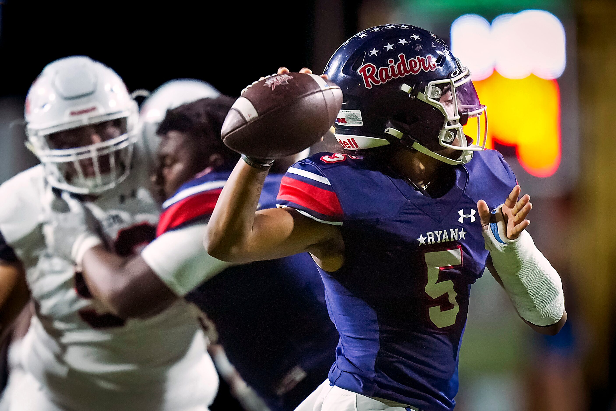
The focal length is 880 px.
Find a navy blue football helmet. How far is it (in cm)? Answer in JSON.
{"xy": [405, 93], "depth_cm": 153.5}
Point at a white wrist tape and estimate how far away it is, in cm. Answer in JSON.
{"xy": [525, 274], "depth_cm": 158.5}
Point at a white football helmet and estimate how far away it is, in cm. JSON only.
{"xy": [74, 110], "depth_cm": 186.3}
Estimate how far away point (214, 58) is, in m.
1.934
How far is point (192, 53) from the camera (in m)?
1.933
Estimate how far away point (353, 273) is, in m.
1.511
